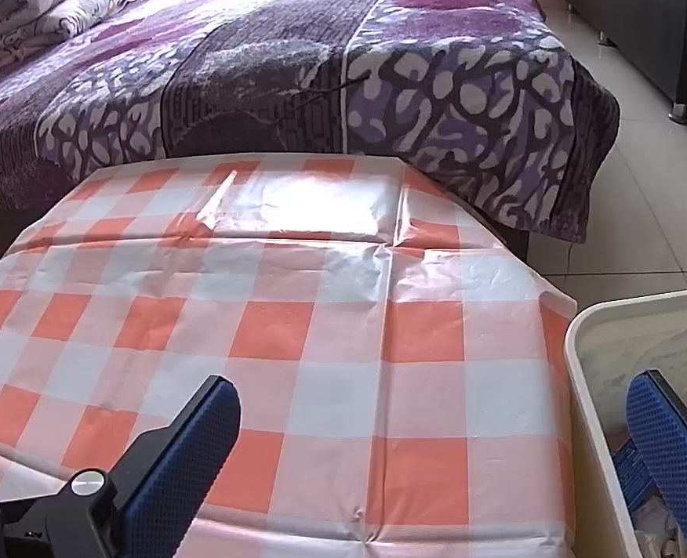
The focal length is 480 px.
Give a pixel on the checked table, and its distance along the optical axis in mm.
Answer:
(256, 356), 340 mm

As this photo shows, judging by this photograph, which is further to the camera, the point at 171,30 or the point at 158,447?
the point at 171,30

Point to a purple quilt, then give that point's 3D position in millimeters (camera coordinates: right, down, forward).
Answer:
[303, 65], at (-57, -260, 554)

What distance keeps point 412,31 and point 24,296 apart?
22.67 inches

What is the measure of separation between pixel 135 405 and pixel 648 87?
5.045ft

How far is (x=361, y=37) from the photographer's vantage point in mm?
597

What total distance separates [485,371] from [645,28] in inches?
51.49

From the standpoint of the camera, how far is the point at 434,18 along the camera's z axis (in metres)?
0.621

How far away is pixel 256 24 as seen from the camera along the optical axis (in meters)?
0.717

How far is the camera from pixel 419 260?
38.8 centimetres

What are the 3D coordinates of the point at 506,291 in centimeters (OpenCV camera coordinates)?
(12.1, 1.0, 34.6)

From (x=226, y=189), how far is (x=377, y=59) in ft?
0.763

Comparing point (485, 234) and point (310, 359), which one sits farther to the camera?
point (485, 234)

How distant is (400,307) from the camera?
1.149 ft

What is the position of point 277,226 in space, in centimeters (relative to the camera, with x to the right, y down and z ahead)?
(-6.1, -4.7, 43.8)

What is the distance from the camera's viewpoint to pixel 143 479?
0.252 ft

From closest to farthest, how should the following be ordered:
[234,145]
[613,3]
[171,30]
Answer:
[234,145] → [171,30] → [613,3]

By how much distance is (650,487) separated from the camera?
13.22 inches

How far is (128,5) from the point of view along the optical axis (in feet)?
5.658
